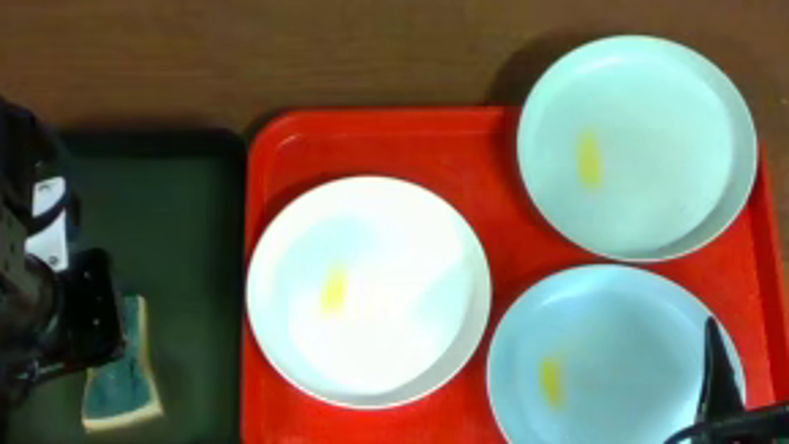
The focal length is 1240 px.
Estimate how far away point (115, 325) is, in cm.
74.7
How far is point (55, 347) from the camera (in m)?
0.737
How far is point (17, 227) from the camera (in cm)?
63.3
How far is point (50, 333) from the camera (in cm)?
72.2
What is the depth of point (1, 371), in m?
0.748
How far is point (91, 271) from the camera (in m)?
0.760
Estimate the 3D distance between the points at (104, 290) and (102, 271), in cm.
1.2
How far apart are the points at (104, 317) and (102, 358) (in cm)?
3.0
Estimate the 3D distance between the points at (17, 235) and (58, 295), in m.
0.100
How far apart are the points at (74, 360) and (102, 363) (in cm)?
2.1
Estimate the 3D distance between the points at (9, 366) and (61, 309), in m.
0.055
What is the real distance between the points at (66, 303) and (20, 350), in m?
0.040
